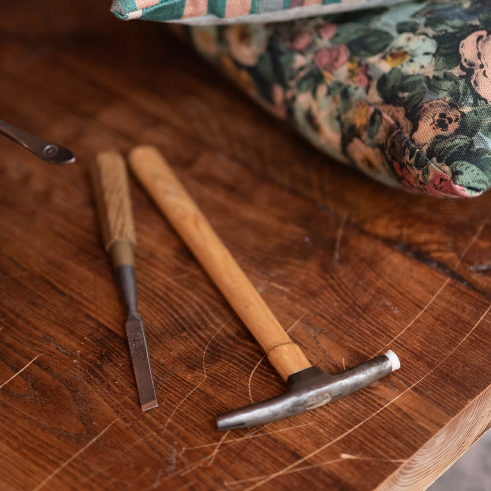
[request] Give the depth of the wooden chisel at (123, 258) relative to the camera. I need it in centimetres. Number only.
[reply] 86
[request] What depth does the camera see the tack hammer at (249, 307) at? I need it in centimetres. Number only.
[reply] 82
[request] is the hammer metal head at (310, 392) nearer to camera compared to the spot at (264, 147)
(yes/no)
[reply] Yes.
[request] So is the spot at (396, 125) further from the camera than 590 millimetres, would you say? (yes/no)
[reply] Yes.
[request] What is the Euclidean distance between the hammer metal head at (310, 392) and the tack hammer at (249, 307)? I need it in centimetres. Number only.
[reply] 9
